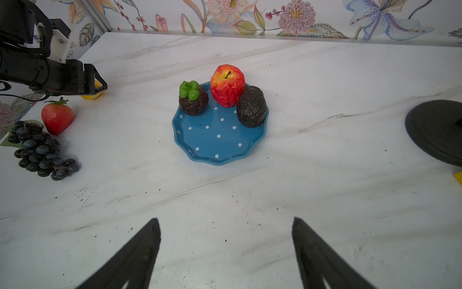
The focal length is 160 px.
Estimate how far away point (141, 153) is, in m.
0.347
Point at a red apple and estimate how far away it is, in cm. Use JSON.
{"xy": [227, 81], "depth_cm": 30.2}
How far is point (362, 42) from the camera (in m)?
0.416
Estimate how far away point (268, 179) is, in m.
0.281
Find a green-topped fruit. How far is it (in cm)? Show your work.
Pixel: (193, 99)
Edges: (178, 98), (208, 98)
Span in pixels = 208 − 178 = 30 px
True span ≈ 5.8 cm
Distance = focal length × true span / span in pixels = 160 × 5.8 / 30 = 30.9 cm
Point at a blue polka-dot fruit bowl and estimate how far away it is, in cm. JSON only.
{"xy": [215, 141], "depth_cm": 32.1}
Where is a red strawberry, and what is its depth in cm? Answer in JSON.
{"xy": [56, 112], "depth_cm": 38.2}
